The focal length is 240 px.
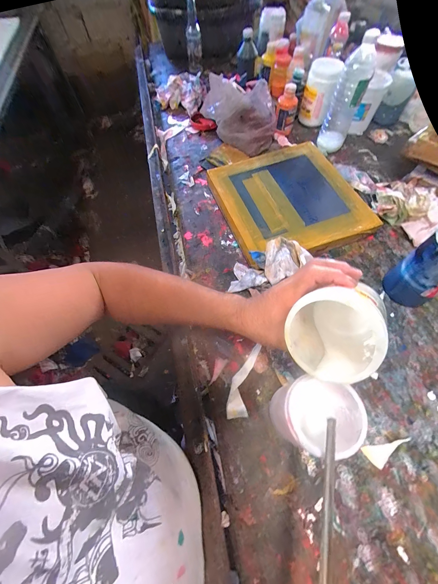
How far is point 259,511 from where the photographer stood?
0.373 m

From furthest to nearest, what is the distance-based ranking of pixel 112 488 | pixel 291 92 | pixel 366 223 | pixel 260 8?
pixel 260 8, pixel 291 92, pixel 366 223, pixel 112 488

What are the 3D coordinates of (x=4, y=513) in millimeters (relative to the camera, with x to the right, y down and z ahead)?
(-144, 149, 163)

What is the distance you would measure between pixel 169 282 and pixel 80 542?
0.908 ft

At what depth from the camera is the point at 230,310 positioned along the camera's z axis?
1.132 feet

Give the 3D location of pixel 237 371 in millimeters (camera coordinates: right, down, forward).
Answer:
(36, 152, 462)

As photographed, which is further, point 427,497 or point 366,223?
point 366,223

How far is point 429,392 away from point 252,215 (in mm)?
500

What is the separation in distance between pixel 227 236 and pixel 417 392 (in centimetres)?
50.5

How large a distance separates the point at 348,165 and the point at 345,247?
334 mm

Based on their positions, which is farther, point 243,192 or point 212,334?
point 243,192

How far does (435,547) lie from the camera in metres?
0.348

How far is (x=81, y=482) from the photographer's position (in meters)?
0.209

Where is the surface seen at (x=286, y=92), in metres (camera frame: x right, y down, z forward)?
(0.208, -0.619, 0.749)

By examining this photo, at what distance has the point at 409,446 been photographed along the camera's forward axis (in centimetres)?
40.6

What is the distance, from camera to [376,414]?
0.428m

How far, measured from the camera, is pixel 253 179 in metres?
0.646

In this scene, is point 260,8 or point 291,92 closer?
point 291,92

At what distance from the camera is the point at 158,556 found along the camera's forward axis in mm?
248

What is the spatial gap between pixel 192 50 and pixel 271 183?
86.5 cm

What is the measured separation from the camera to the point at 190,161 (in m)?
0.777

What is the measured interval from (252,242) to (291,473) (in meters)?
0.447

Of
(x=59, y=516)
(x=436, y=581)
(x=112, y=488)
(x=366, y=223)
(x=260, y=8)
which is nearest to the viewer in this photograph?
(x=59, y=516)
